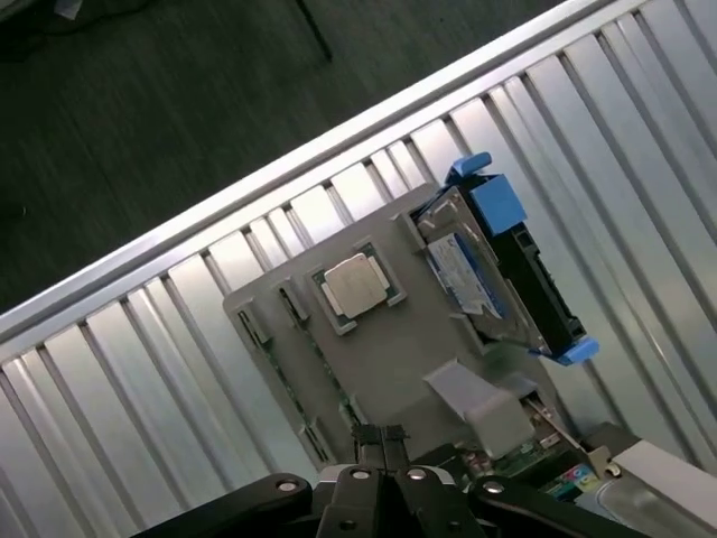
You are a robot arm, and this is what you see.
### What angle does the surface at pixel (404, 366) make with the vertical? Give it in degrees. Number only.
89

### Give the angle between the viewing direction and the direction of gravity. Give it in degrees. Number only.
3

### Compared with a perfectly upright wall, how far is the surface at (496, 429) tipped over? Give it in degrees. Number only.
87

